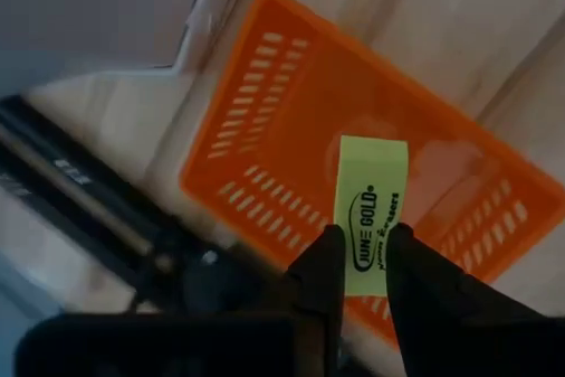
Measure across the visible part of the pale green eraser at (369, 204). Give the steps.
Real span ≈ 4.8 cm
Opposite edges: (361, 297), (376, 137)
Span in pixels = √((376 - 361)² + (297 - 137)²) = 161 px
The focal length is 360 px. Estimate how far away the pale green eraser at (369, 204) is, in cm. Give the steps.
Depth = focal length · real span / span in pixels = 360 · 4.8 / 161 = 10.7 cm
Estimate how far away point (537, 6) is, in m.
0.166
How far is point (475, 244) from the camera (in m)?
0.194
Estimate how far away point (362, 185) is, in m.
0.101
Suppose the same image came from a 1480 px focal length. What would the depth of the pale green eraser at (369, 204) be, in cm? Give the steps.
Depth = focal length · real span / span in pixels = 1480 · 4.8 / 161 = 44.1 cm
